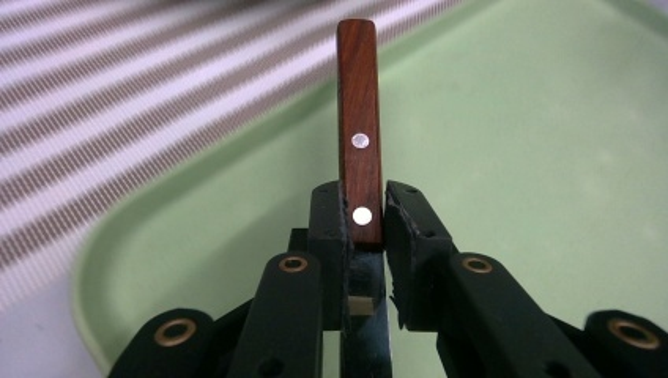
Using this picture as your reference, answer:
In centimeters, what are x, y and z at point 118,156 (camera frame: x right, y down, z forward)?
(-9.0, -1.3, 14.3)

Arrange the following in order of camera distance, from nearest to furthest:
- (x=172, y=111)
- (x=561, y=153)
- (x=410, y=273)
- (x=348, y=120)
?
1. (x=410, y=273)
2. (x=348, y=120)
3. (x=172, y=111)
4. (x=561, y=153)

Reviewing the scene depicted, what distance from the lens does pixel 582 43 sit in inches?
8.98

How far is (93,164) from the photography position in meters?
0.140

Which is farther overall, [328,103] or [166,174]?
[328,103]

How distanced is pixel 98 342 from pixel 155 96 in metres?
0.107

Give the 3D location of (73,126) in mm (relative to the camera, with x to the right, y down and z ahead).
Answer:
(-112, -27, 146)

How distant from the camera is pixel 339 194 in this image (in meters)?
0.093

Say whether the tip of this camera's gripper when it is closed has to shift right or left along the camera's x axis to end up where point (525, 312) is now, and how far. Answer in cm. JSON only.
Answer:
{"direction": "right", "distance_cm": 2.2}

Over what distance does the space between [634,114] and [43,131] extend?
0.309 m

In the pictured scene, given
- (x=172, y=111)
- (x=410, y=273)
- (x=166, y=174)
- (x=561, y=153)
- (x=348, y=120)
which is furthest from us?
(x=561, y=153)

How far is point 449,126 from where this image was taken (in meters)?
0.175

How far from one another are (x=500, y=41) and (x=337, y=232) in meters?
0.202

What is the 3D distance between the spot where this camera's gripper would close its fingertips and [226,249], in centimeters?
5.7

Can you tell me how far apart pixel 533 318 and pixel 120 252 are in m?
0.129

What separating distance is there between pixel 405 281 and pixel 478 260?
17 mm

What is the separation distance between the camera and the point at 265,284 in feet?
0.211

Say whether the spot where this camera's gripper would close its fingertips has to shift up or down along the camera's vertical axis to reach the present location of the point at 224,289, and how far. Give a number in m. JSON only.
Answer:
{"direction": "down", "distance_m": 0.030}

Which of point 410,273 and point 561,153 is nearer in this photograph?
point 410,273

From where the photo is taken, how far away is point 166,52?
0.173 meters

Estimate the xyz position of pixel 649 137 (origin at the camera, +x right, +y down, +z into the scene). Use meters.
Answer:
(0.182, -0.029, 0.194)

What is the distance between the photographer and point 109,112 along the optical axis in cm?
15.2

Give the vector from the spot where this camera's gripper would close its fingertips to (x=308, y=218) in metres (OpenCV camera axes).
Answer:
(-0.021, 0.006, 0.028)

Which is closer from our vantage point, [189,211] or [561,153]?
[189,211]

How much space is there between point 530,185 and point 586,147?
0.050 meters

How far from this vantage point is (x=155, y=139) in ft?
0.489

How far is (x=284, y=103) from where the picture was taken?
0.157 m
